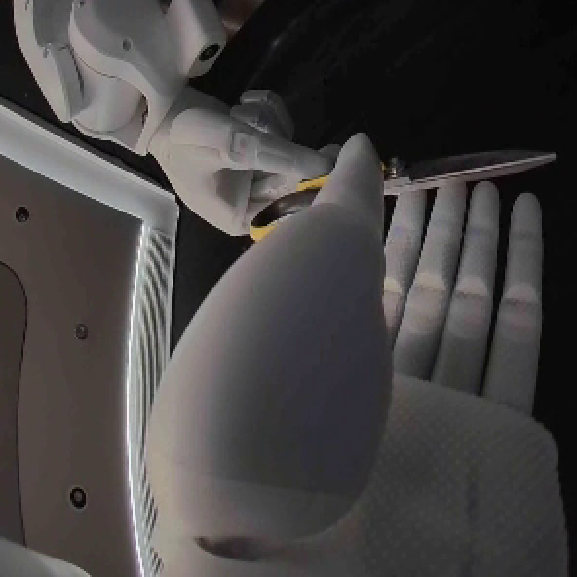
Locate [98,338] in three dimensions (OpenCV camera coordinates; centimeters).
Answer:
(-93.6, 22.3, 113.8)

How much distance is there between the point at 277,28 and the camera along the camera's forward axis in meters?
0.850

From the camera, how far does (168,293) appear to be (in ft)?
4.703

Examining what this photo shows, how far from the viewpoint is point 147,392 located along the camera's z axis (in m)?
1.282

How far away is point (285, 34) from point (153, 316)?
1.294 metres

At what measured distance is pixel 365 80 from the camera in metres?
0.650

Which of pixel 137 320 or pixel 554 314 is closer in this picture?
pixel 554 314

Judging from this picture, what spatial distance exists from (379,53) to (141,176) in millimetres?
1250

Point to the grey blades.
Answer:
(472,170)

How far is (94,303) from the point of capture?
3.726 ft

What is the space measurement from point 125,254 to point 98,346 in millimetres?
401

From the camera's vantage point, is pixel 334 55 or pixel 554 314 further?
pixel 334 55

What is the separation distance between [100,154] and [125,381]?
906 mm

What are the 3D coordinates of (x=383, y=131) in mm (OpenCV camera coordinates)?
(239, -321, 597)

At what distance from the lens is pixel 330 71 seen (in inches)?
29.54

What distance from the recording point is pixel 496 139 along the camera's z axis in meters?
0.397

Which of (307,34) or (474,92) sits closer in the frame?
(474,92)

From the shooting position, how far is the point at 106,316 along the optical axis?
3.882 feet
